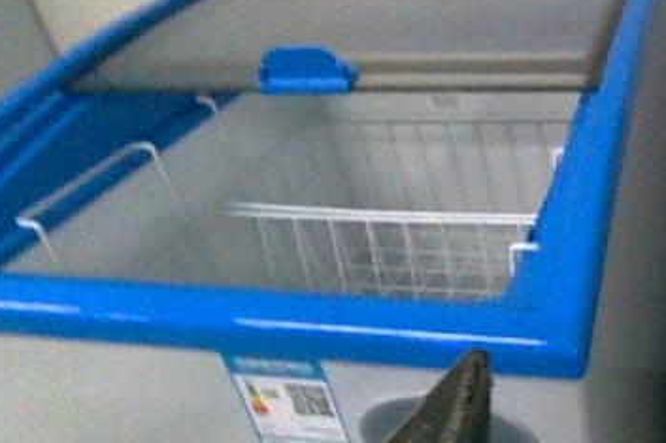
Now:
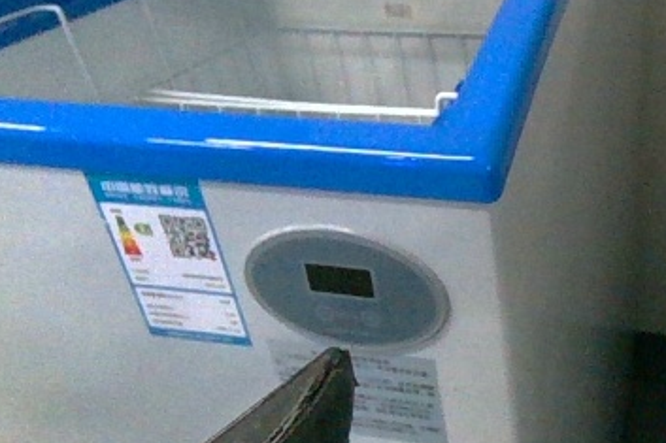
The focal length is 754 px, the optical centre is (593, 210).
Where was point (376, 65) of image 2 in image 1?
[426, 150]
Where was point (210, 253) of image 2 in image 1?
[329, 412]
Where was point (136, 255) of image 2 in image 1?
[264, 413]
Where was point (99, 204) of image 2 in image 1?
[232, 375]
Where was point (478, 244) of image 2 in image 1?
[567, 410]
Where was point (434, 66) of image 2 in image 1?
[482, 150]
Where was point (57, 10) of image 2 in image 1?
[150, 147]
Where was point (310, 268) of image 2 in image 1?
hidden
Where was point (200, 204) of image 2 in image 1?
[322, 376]
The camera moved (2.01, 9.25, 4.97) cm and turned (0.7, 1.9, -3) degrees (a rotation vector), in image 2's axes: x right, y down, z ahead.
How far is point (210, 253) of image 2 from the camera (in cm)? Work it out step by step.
Same point in image 1: (329, 412)
Lens distortion: small
Without the rotation = (329, 412) rotated by (-0.7, -1.9, 3) degrees = (289, 410)
Parallax in y = 410 - 253 = 157 px
Pixels from centre = 410 - 210 = 200 px
Depth = (focal length * move down - pixels from centre * move ahead) / parallax = (754 * 9.25 - 200 * 4.97) / 157 = (6974.5 - 994) / 157 = 5980.5 / 157 = 38.1 cm
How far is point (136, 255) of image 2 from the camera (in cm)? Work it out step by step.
Same point in image 1: (264, 413)
Lens distortion: small
Without the rotation = (264, 413) rotated by (-0.7, -1.9, 3) degrees = (222, 408)
Parallax in y = 408 - 255 = 153 px
Pixels from centre = 408 - 210 = 198 px
Depth = (focal length * move down - pixels from centre * move ahead) / parallax = (754 * 9.25 - 198 * 4.97) / 153 = (6974.5 - 984.06) / 153 = 5990.44 / 153 = 39.2 cm
